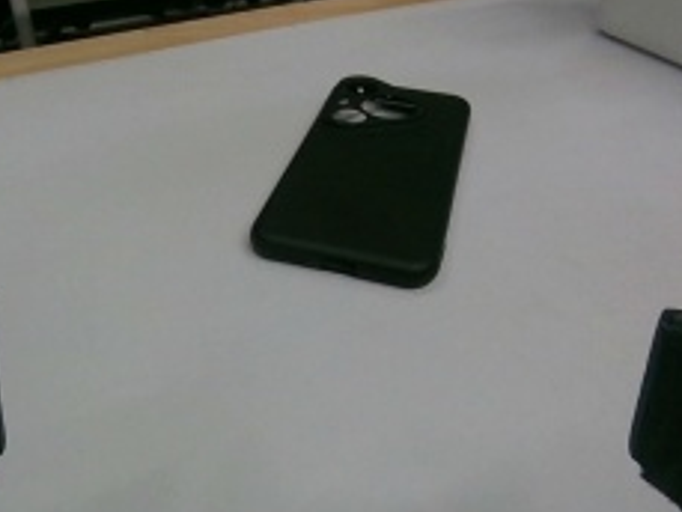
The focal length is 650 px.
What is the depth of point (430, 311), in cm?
24.4
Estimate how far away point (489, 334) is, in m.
0.234
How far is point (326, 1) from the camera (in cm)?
56.0
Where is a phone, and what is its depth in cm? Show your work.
Pixel: (355, 212)
Edge pixels: (290, 162), (450, 196)
Size in pixels = sqrt((450 - 290)**2 + (196 - 162)**2) = 164 px
Physical size ~ 7.4 cm
Depth = focal length * physical size / size in pixels = 650 * 7.4 / 164 = 29.3 cm
